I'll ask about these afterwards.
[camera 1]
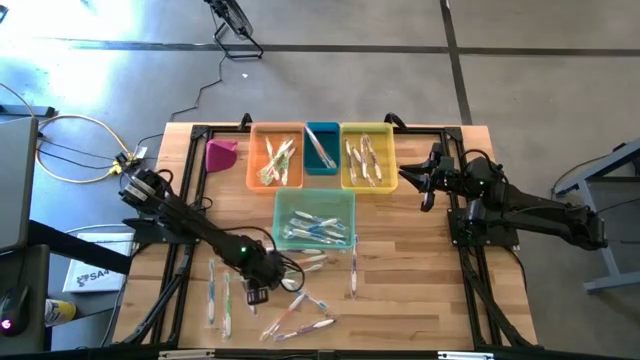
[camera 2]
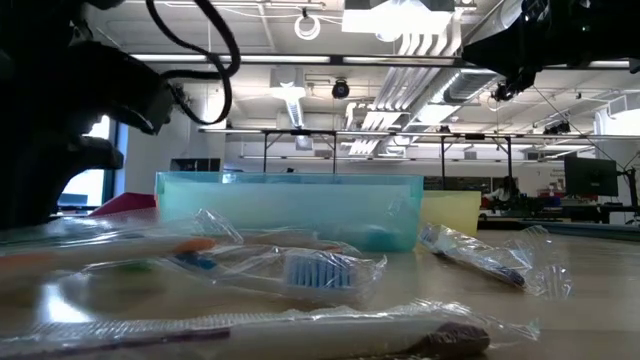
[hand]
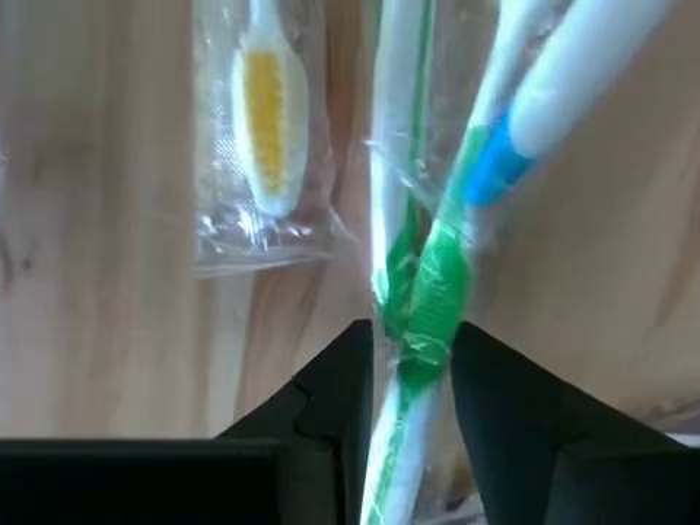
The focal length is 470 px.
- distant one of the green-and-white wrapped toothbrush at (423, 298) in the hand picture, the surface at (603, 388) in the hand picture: surface at (603, 388) in the hand picture
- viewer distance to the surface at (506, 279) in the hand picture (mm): 116
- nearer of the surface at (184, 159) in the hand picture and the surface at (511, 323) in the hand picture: surface at (184, 159) in the hand picture
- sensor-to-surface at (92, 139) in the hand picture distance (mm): 94
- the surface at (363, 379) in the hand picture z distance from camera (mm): 91
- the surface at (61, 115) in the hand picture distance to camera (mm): 93
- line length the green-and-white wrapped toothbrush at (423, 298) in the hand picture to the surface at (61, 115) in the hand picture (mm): 82
